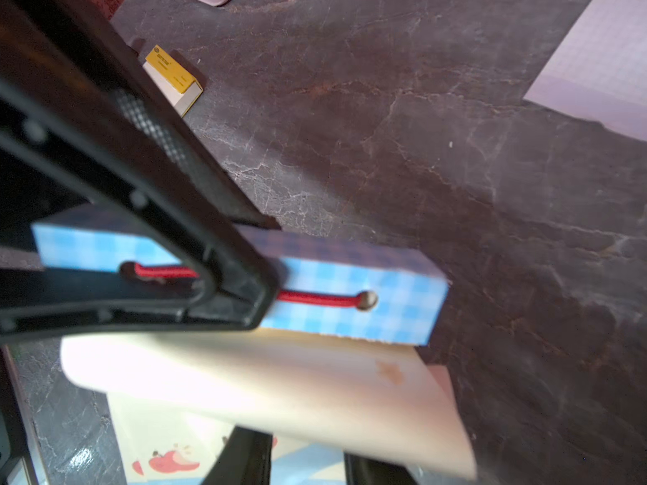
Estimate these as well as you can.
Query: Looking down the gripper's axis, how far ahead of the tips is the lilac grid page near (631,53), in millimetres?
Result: Around 107 millimetres forward.
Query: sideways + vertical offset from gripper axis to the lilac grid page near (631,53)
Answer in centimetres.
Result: Move the gripper 16.9 centimetres right and 9.9 centimetres up.
